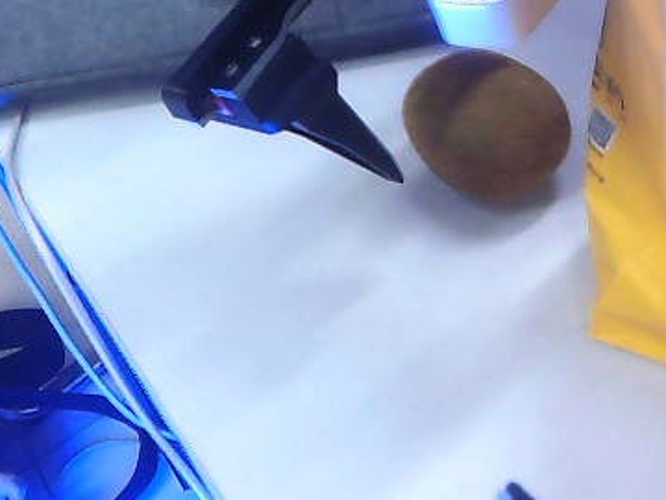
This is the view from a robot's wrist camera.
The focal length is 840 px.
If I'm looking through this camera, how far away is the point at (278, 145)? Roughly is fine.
It's about 41 centimetres away.
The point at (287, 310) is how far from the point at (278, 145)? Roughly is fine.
Roughly 10 centimetres in a straight line.
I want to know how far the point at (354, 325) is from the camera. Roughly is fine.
Around 35 centimetres.
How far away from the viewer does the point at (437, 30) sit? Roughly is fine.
Looks like 44 centimetres.
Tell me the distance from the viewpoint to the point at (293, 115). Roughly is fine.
The point at (293, 115) sits about 25 centimetres away.
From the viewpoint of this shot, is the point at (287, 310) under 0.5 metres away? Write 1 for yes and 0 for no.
1
